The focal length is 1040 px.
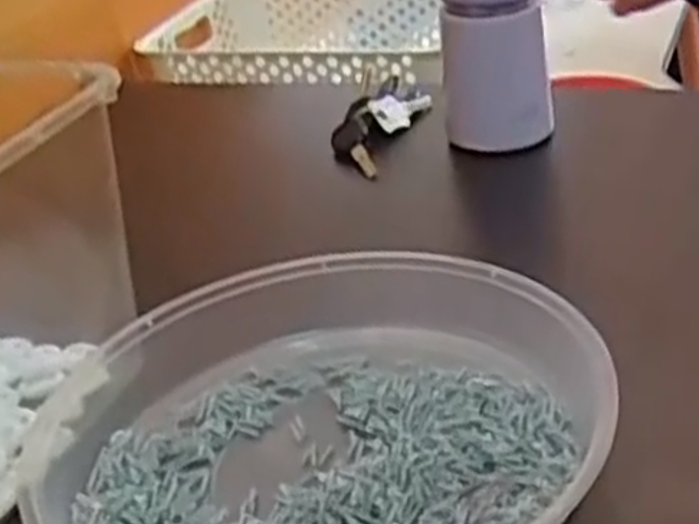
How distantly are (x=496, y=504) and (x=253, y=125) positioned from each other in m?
0.534

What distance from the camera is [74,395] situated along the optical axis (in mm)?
521

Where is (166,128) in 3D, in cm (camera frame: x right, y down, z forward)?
(-14.8, -10.7, 90.3)

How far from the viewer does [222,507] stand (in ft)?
1.390

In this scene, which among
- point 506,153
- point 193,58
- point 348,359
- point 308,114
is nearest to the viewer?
point 348,359

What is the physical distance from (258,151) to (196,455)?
0.451m

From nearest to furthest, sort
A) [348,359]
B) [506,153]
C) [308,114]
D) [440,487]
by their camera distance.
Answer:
[440,487] < [348,359] < [506,153] < [308,114]

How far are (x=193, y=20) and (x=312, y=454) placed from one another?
0.787 metres

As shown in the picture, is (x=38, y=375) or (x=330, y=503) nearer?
(x=330, y=503)

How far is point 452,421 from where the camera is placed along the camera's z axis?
44.4cm

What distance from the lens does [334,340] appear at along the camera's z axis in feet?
1.732

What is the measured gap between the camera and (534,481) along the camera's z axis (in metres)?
0.404

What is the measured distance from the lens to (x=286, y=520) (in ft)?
1.361

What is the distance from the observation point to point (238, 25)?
121.6 cm

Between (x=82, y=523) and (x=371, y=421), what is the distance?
0.413 ft

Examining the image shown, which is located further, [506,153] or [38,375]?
[506,153]

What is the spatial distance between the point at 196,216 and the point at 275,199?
0.250 feet

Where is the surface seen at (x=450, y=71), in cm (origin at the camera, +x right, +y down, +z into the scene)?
(7.3, -13.5, 75.2)

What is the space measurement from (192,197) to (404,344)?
1.472 feet

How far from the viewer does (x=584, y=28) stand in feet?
3.945

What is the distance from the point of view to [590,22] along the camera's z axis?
3.916ft

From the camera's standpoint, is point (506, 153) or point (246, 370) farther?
point (506, 153)

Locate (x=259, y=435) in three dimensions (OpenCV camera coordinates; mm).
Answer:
(-40, 79, 476)
